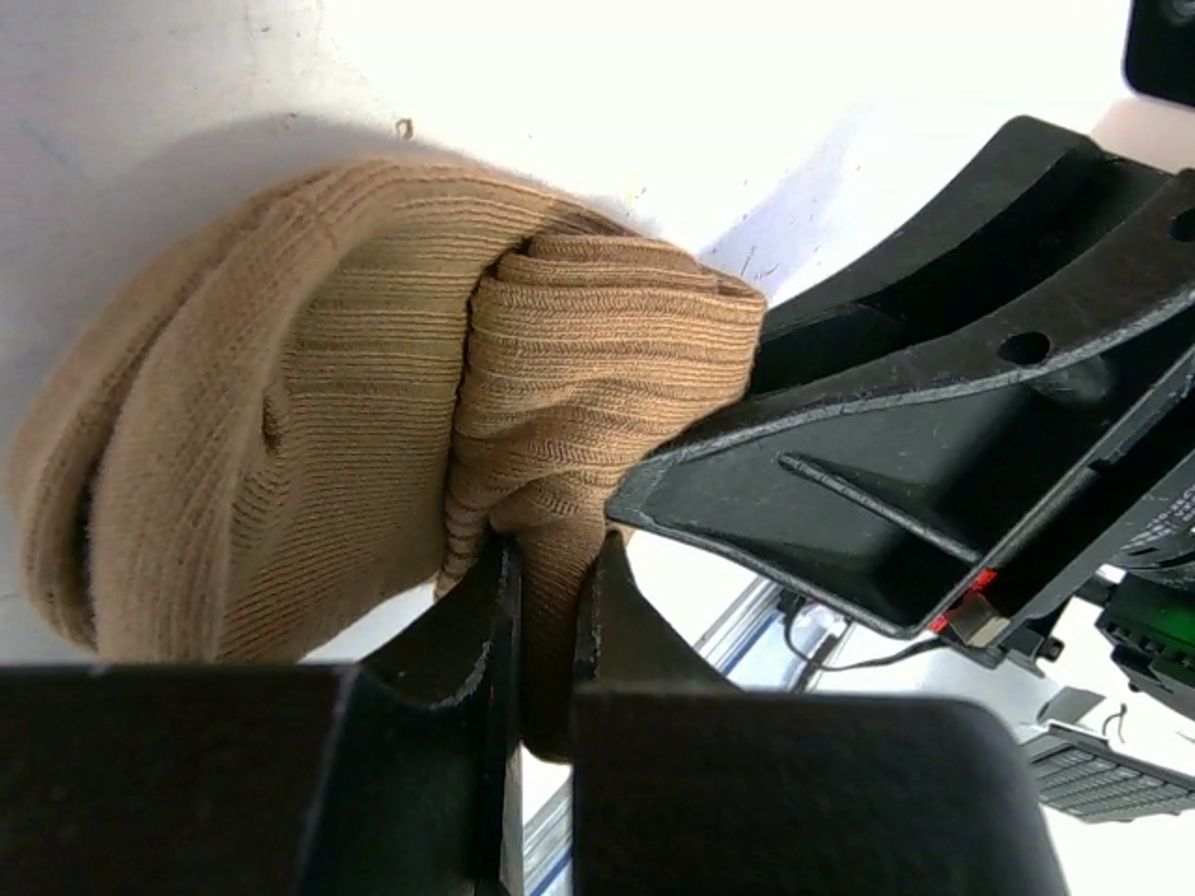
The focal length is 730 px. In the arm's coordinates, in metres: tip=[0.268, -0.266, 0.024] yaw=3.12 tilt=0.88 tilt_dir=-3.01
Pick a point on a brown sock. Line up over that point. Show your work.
Brown sock: at (396, 355)
Where the gripper would land: (499, 494)
Gap right in the image ≈ -0.021 m
Gap up in the image ≈ 0.053 m
Image right, in the arm's axes = (cos(yaw), sin(yaw)) = (cos(3.12), sin(3.12)) = (-1.000, 0.022)
Image up, in the arm's axes = (-sin(yaw), cos(yaw)) = (-0.022, -1.000)
Move = gap right × image right + gap up × image up = -0.021 × (-1.000, 0.022) + 0.053 × (-0.022, -1.000) = (0.020, -0.053) m
Goal = tip + move = (0.268, -0.266) + (0.020, -0.053) = (0.288, -0.319) m
Length of the move = √(0.020² + (-0.053)²) = 0.057 m
Already lined up (within 0.02 m)? 0.057 ≥ 0.02, so no
